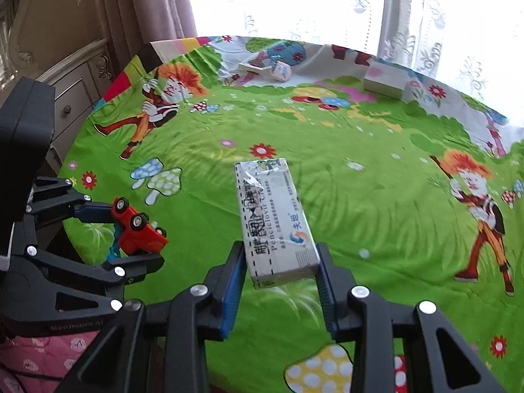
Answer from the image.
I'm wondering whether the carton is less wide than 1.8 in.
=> yes
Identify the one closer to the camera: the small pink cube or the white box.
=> the white box
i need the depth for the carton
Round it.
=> about 4 in
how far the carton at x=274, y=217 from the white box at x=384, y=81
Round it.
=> about 17 in
